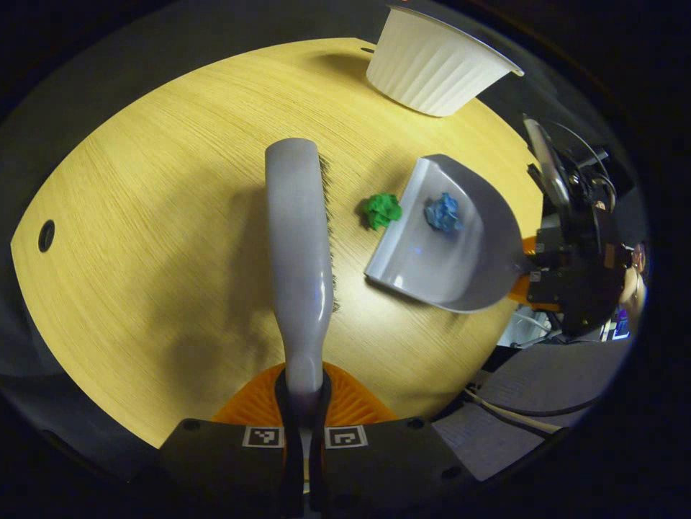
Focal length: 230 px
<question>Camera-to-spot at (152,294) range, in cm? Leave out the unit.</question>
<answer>16.7</answer>
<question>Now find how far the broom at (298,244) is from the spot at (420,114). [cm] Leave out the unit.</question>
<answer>33.6</answer>
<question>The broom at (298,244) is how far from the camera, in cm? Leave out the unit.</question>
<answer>11.0</answer>
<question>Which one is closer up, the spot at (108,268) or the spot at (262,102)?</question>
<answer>spot at (108,268)</answer>
